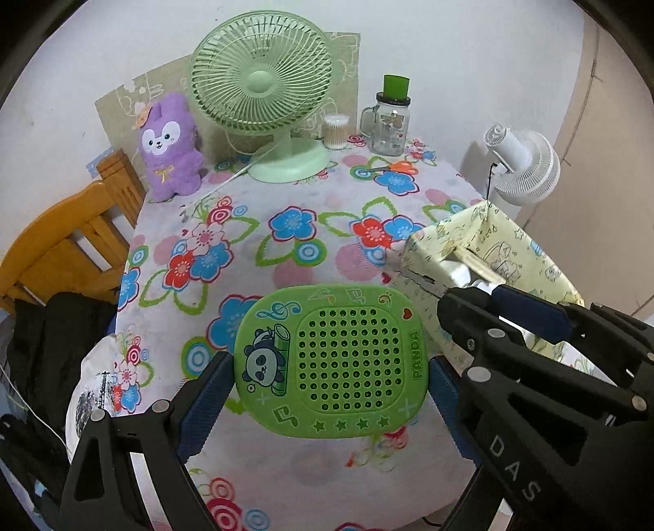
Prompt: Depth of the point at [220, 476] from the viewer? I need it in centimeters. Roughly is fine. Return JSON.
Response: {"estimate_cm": 19}

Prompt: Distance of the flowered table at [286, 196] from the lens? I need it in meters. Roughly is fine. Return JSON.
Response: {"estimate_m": 0.43}

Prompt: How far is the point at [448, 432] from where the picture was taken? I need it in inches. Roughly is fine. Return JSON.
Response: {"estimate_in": 9}

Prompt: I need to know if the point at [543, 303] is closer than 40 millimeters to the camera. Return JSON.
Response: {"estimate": false}

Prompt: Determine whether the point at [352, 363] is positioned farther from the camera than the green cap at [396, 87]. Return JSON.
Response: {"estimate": false}

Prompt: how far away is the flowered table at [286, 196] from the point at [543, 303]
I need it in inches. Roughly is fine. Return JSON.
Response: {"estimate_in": 16}

